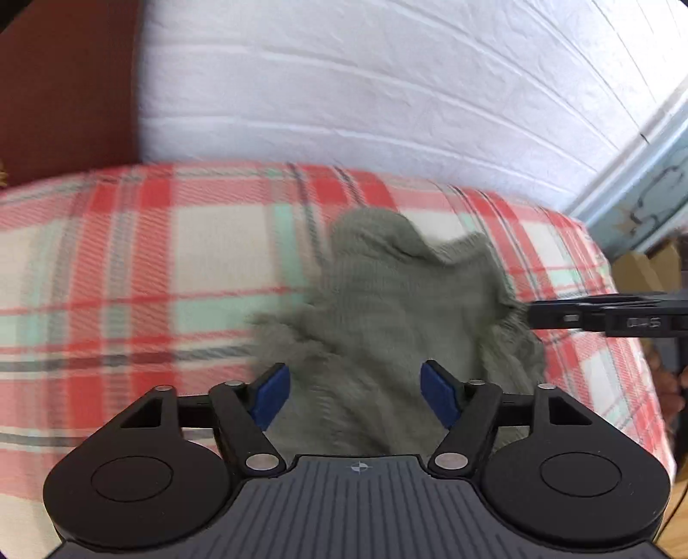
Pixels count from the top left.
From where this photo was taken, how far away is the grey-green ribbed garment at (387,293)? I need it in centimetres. 21.5 centimetres
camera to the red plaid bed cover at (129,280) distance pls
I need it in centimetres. 17.5 centimetres
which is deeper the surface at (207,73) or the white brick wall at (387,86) the white brick wall at (387,86)
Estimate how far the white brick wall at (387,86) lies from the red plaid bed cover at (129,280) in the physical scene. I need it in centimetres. 28.3 centimetres
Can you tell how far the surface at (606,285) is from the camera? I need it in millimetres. 433 millimetres
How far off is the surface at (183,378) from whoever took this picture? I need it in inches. 6.5 inches
